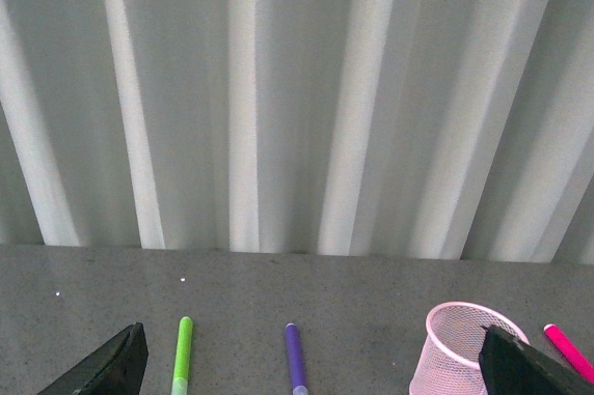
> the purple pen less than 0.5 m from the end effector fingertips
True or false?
true
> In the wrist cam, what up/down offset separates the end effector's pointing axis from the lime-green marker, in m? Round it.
down by 0.26 m
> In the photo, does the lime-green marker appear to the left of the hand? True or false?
true
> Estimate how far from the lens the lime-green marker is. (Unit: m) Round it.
0.44 m
